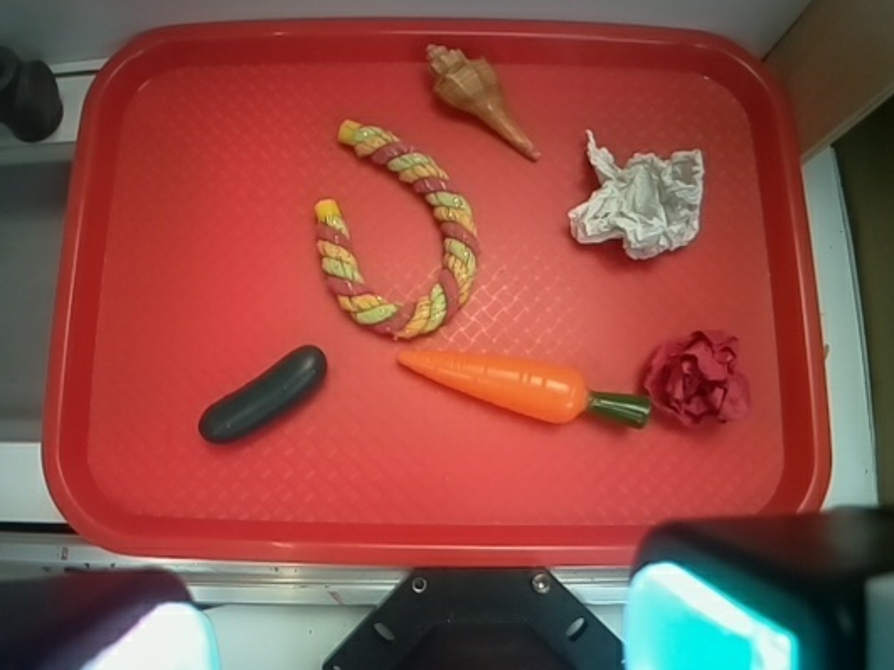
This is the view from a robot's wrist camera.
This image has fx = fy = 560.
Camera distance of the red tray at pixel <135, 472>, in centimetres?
It's roughly 27.4 cm from the lens.

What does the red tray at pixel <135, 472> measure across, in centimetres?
The red tray at pixel <135, 472>: about 39.1 cm.

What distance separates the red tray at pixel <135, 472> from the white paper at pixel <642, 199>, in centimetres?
It's about 29.2 cm.

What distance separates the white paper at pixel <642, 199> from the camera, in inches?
11.0 in.

